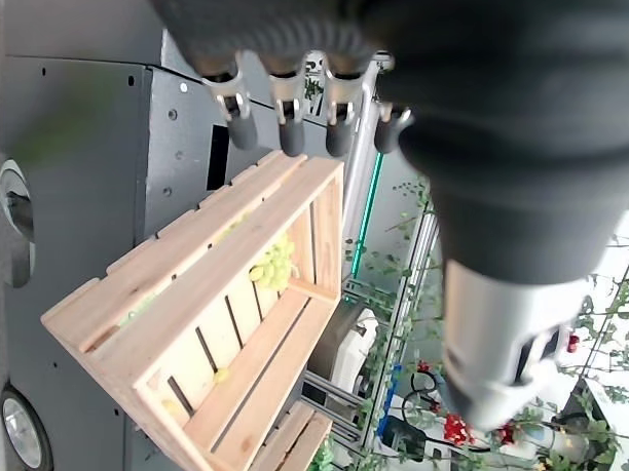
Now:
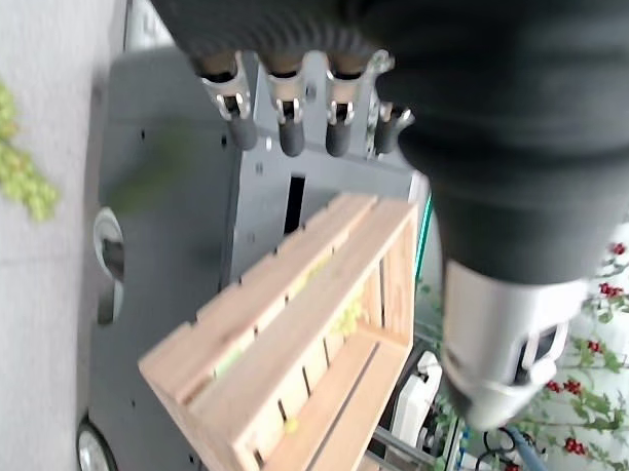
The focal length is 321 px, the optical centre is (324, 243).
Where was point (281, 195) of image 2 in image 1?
[199, 145]
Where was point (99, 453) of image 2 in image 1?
[25, 418]
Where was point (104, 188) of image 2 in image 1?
[5, 135]
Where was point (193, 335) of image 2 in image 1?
[101, 287]
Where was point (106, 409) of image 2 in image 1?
[27, 373]
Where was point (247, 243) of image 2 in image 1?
[161, 196]
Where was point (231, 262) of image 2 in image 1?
[145, 216]
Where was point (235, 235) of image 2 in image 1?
[148, 187]
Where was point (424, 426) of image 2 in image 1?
[360, 374]
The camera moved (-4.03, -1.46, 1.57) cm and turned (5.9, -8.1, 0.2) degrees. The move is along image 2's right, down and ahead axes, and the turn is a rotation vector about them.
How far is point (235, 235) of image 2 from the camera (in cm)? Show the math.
Match in image 1: (148, 187)
Lens distortion: small
With the camera's turn undone = (148, 187) rotated by (-5.9, 8.1, -0.2) degrees = (205, 224)
Parallax in x = 205 - 235 = -30 px
Pixels from centre = 205 - 324 = -119 px
Depth = (focal length * move right - pixels from centre * move ahead) / parallax = (321 * (-4.03) - (-119) * 1.57) / (-30) = (-1293.63 - (-186.83)) / (-30) = -1106.8 / (-30) = 36.9 cm
